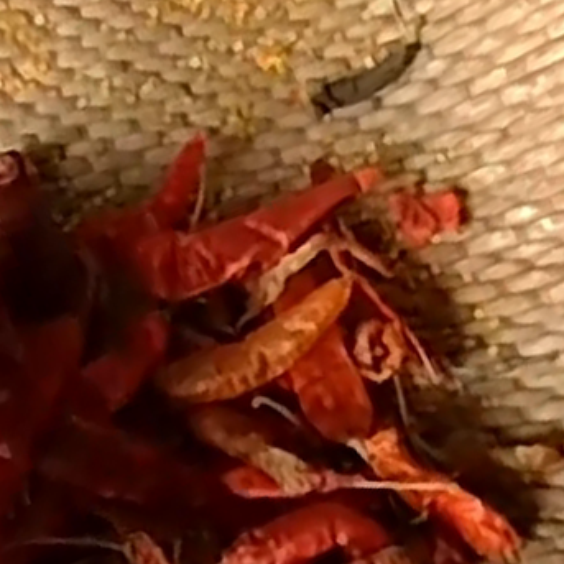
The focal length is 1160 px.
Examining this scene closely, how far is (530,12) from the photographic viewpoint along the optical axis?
1.352ft

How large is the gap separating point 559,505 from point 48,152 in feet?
0.724

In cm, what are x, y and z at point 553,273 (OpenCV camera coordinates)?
(9.1, -0.3, 38.6)

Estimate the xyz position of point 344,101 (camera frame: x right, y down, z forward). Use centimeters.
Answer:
(2.4, -6.8, 43.8)

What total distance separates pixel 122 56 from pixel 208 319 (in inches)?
4.61

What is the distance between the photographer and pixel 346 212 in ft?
1.380

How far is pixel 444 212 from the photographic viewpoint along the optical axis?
407 millimetres

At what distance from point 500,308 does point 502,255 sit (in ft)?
0.063

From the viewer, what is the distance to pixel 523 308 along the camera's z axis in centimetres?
38.9

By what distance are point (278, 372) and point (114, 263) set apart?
2.89 inches

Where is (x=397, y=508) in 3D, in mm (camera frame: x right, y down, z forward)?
(36, 71, 359)

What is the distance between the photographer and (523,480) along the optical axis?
1.209 feet

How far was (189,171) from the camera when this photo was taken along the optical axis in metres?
0.416

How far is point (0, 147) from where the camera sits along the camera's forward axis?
436 mm

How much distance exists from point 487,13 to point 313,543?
204 mm

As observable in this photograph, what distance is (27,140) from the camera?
1.429 feet

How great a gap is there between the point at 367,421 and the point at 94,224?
123mm

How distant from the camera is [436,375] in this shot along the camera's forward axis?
0.382 metres
